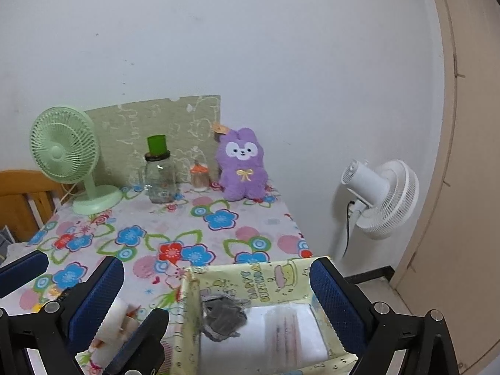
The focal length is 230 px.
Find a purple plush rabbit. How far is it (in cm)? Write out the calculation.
Position in the image: (239, 155)
Endpoints: (220, 168), (262, 162)
Span in the image = sqrt((262 - 220)**2 + (168 - 162)**2) = 42 px
Actual span ~ 11.9 cm
Distance from the camera = focal length * actual span / span in the image = 230 * 11.9 / 42 = 65.2 cm
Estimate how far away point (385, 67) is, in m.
0.572
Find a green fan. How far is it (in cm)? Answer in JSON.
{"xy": [65, 145], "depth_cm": 45.3}
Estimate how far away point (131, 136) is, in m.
0.680
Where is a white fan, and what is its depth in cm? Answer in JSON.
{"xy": [387, 192], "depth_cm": 57.2}
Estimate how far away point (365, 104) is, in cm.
64.4
